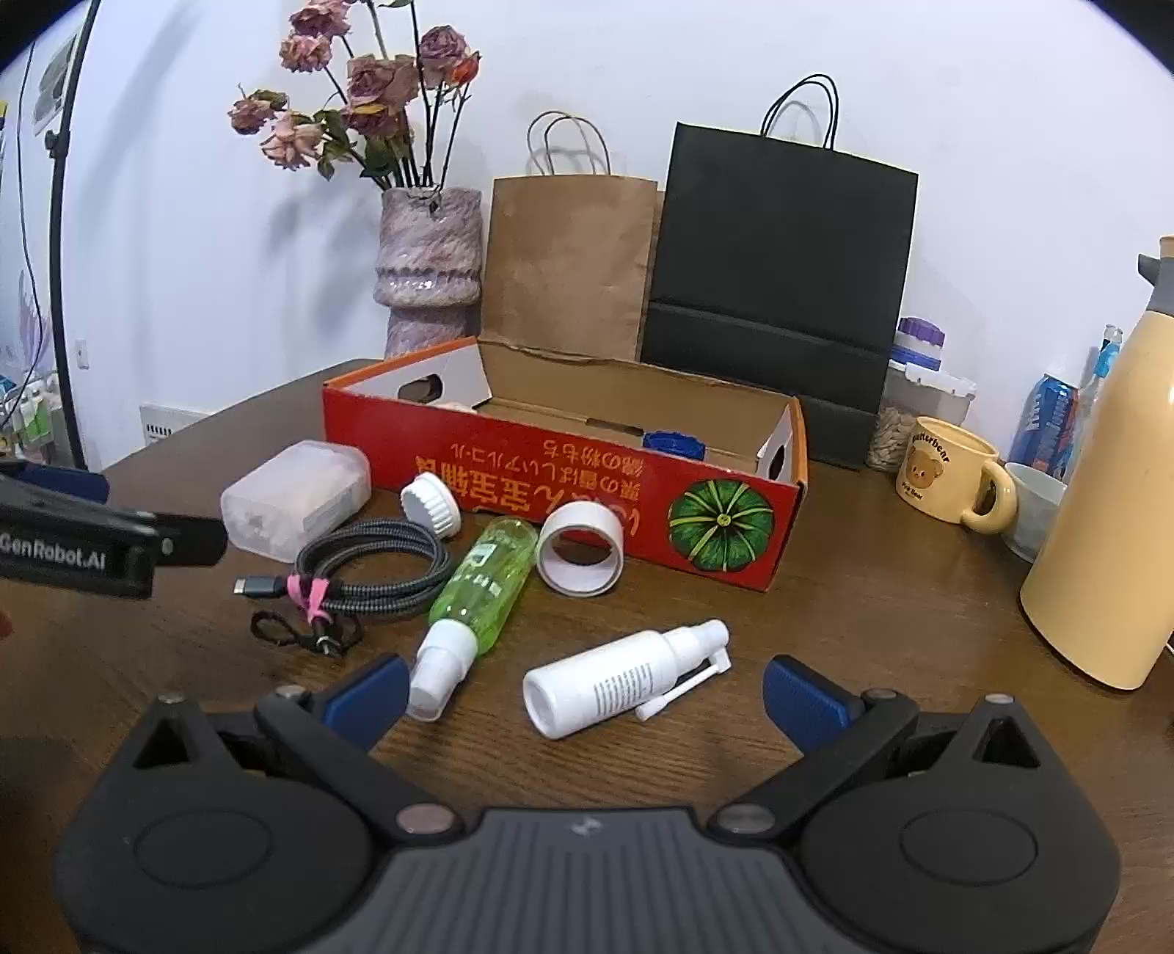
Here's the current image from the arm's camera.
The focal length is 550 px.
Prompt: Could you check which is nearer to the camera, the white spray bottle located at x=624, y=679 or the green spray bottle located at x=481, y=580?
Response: The closer one is the white spray bottle.

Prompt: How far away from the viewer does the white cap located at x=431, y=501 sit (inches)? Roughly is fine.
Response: I'd say 12 in.

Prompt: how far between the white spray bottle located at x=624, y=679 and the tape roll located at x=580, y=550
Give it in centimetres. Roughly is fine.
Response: Around 12 cm, point to point.

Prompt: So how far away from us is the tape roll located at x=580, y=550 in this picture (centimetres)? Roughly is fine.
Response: 32 cm from the camera.

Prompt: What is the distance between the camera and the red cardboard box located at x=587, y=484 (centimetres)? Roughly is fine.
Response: The red cardboard box located at x=587, y=484 sits about 31 cm away.

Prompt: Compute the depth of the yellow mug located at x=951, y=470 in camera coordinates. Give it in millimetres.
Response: About 419 mm.

